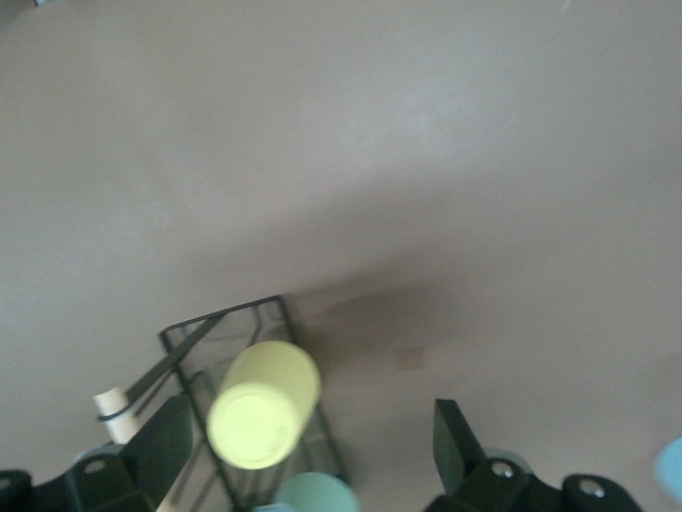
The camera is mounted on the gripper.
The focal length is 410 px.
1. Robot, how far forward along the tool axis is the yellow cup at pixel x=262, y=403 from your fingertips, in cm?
6.7 cm.
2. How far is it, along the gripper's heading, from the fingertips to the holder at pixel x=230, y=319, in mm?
243 mm.
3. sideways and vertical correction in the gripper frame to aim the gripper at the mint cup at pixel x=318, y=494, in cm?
1.1 cm left, 17.7 cm down.
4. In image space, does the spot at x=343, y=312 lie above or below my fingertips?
Above.
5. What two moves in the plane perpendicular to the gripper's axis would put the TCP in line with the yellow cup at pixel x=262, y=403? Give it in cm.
3.4 cm left, 3.1 cm down.
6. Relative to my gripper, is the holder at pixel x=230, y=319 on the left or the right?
Left.
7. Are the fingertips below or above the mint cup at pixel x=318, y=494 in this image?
Above.
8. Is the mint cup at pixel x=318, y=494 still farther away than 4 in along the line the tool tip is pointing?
Yes.
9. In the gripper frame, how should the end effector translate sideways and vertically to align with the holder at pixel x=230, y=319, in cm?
9.9 cm left, 3.0 cm down.
